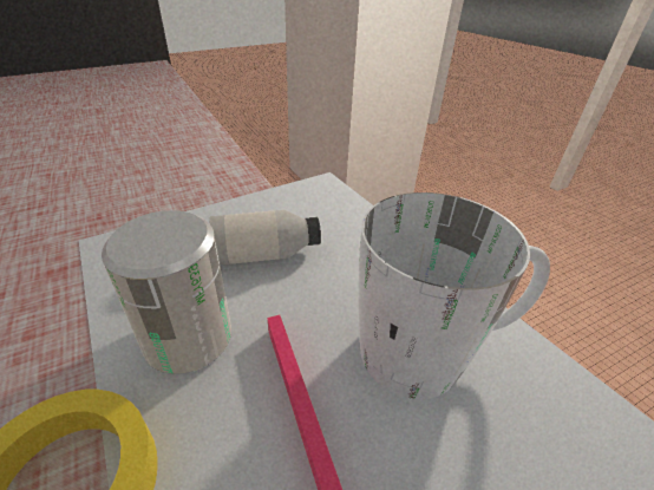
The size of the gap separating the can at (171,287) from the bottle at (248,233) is 0.042 m.
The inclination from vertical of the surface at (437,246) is 4 deg.
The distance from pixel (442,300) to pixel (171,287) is 0.163 m.
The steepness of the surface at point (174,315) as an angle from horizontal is 90 deg.
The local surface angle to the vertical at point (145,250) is 90 deg.
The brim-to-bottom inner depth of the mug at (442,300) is 0.117 m.
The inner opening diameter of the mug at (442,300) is 0.097 m.
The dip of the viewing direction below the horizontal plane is 38 deg.
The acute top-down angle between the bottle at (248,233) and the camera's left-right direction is 12 deg.
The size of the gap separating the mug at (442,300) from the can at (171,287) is 0.100 m.
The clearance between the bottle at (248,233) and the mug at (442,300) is 0.096 m.
